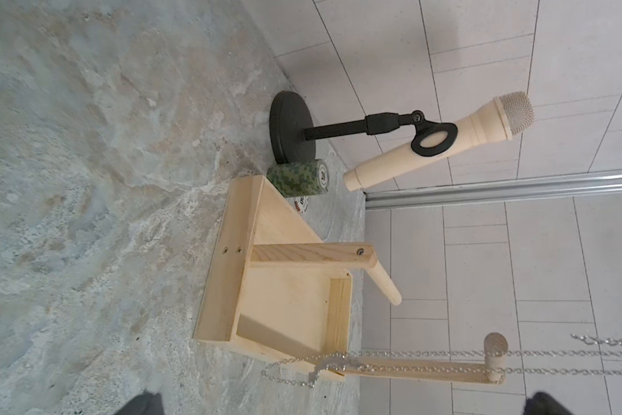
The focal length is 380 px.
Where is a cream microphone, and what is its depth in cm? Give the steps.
Location: (502, 119)
Opposite edges: (355, 190), (531, 104)
Apparent size = √((531 - 355)² + (190 - 104)²) = 196 px
Physical size ≈ 22.1 cm
Depth = focal length × physical size / apparent size = 380 × 22.1 / 196 = 42.8 cm
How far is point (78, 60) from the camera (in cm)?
23.9
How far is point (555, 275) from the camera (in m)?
0.75
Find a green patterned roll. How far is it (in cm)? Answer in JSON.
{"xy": [297, 178], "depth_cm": 43.4}
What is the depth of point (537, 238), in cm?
78.1
